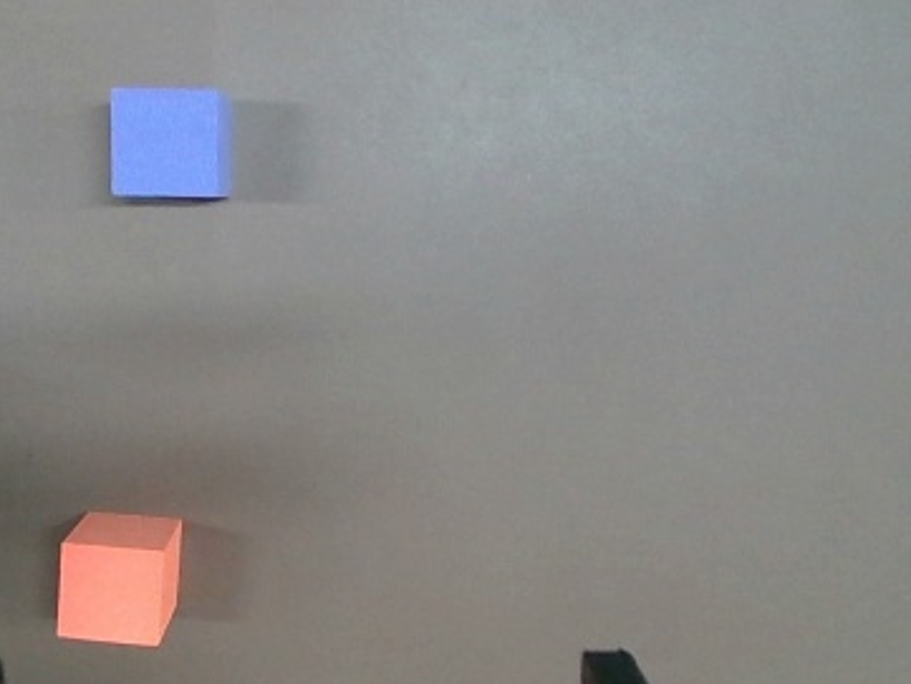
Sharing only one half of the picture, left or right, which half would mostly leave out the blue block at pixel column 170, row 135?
Right
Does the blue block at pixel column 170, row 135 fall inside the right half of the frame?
No
